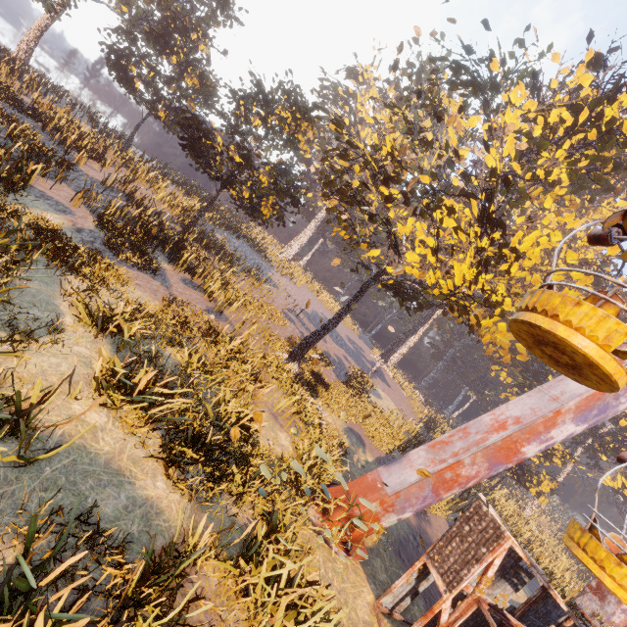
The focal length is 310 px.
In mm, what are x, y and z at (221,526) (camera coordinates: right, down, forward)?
(-1801, 4190, 6164)

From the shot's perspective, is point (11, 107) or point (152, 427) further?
point (11, 107)

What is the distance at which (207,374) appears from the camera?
36.9ft

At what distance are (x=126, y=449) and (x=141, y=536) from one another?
170 centimetres

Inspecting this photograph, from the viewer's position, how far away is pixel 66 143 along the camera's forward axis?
1866 cm

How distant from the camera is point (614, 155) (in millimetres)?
13586

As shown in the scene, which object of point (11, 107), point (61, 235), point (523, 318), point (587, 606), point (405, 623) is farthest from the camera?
point (11, 107)

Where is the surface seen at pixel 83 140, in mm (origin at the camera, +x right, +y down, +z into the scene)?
(-15275, -11497, 20844)

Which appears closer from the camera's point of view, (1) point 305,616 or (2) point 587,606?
(1) point 305,616

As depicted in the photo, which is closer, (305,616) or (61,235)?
(305,616)

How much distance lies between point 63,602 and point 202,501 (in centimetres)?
319

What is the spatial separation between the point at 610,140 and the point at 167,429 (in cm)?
1856

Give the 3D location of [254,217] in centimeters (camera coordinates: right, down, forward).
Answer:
(-416, -678, 2202)

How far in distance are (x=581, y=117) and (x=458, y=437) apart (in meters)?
13.4

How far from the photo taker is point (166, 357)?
10.2 metres

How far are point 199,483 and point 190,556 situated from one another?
214 cm

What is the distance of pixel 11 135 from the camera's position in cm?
1456

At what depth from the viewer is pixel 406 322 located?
77062 millimetres

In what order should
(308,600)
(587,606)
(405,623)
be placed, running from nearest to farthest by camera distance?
(308,600) → (405,623) → (587,606)

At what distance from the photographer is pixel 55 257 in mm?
9555

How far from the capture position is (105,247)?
42.9 feet

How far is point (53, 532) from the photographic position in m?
4.37

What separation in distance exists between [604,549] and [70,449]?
1020cm
